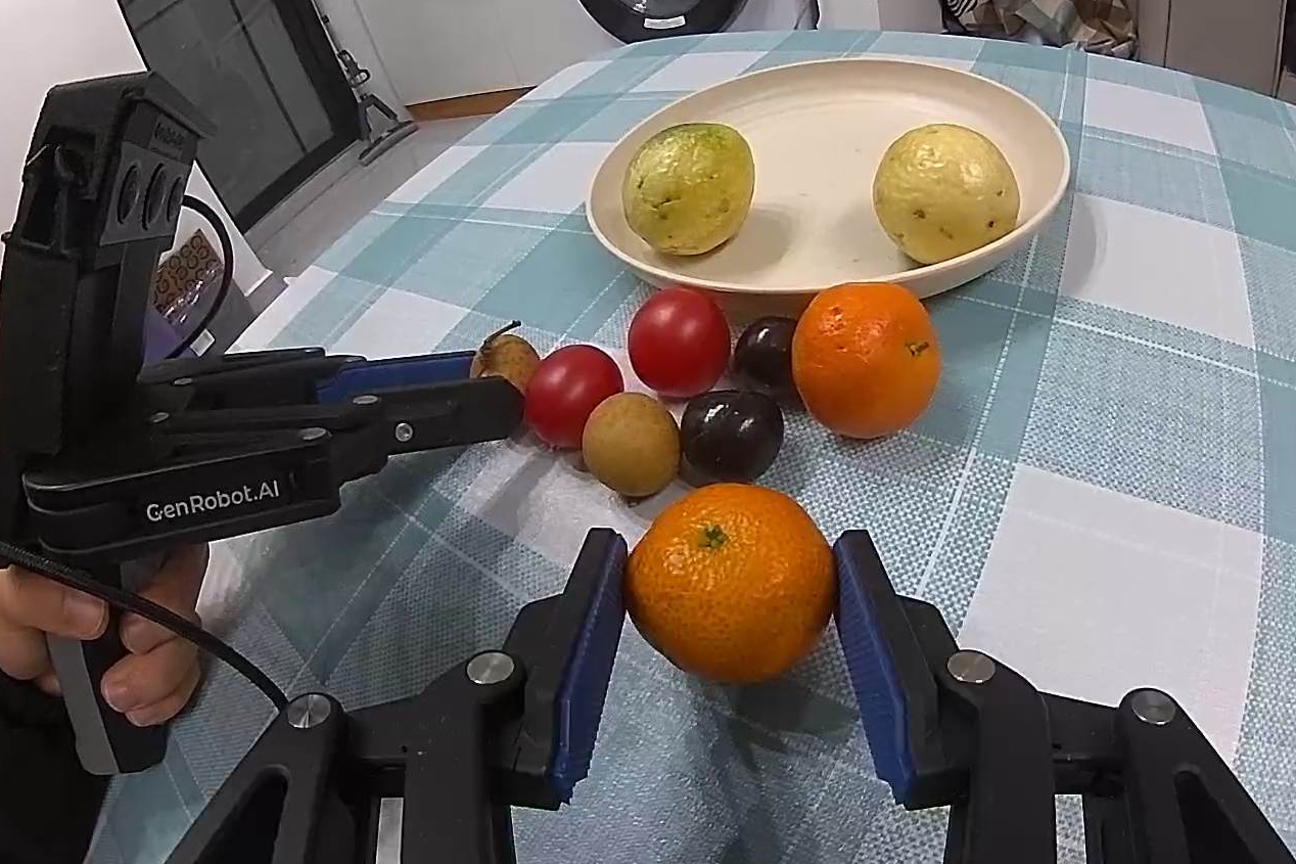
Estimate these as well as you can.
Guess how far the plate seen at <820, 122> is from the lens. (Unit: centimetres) Around 29.0 cm.
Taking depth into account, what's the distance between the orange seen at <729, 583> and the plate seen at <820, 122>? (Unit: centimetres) It's about 25.6 cm.
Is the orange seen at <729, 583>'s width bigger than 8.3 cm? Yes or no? No.
